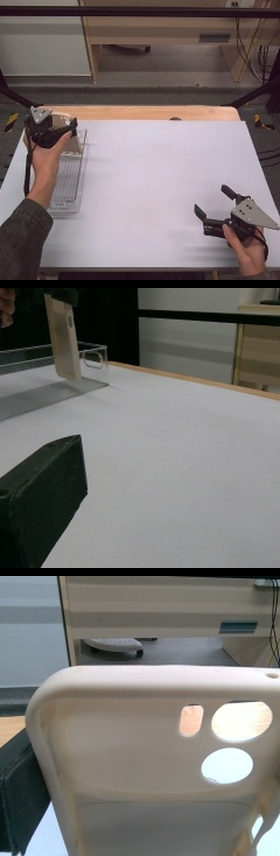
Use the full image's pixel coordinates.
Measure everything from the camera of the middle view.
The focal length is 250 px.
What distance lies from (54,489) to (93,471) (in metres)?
0.188

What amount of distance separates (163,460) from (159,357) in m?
1.668

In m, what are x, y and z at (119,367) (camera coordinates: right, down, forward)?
(-0.047, -0.149, 0.642)

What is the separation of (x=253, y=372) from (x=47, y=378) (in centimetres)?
133.9

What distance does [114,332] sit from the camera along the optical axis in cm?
147.7

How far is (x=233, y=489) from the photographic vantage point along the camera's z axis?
219 millimetres

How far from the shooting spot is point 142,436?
31.8 centimetres

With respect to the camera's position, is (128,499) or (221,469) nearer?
(128,499)

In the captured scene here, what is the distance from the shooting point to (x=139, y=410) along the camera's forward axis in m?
0.397

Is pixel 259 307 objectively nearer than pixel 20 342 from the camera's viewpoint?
No

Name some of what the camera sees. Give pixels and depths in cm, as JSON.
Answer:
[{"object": "case", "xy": [63, 337], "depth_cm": 45.8}, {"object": "tray", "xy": [9, 405], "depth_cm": 39.6}]

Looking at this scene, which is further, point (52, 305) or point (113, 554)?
point (52, 305)

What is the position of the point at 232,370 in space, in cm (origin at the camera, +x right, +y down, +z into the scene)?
(57.2, -35.8, 149.6)

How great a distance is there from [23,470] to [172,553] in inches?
5.22

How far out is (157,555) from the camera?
17.0 cm

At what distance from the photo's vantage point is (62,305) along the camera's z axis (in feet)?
1.433

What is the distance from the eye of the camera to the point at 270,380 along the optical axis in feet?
4.588

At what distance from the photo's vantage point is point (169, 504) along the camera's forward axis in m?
0.211
